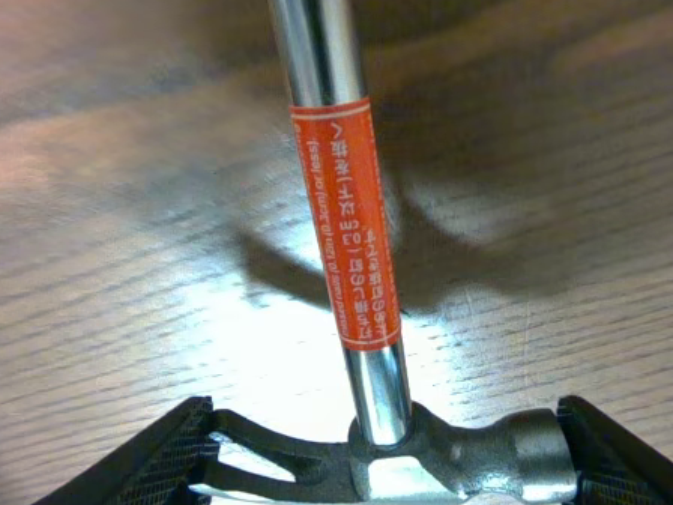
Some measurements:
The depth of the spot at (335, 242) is 6.6cm.
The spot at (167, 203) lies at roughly 10.9cm from the camera.
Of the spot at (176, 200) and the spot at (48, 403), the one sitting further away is the spot at (48, 403).
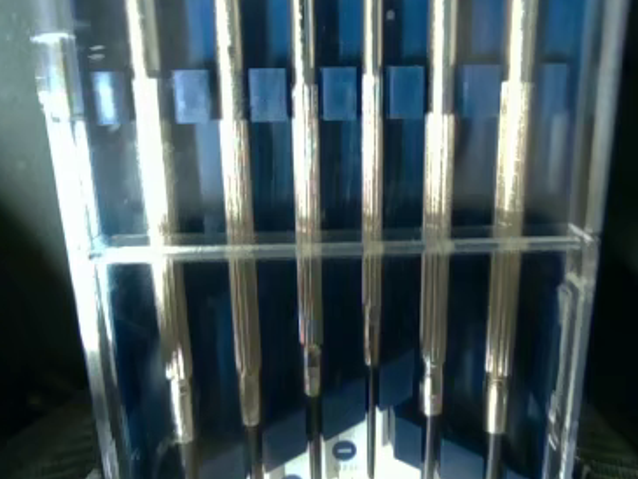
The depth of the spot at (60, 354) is 18.5cm.
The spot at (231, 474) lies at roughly 8.5cm from the camera.
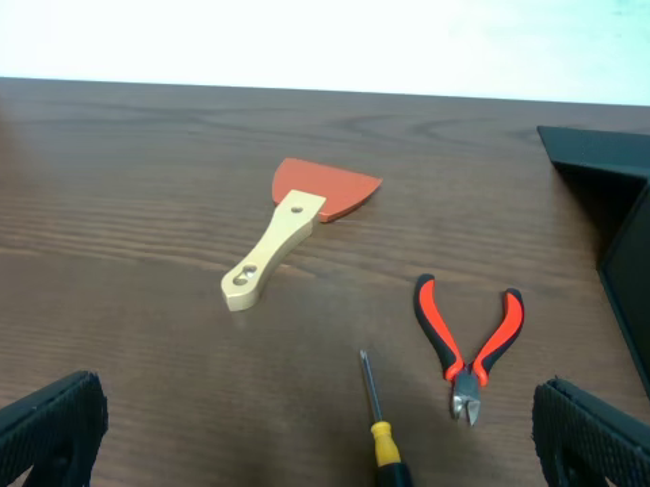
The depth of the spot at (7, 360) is 27.2cm.
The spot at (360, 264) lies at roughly 33.9cm from the camera.
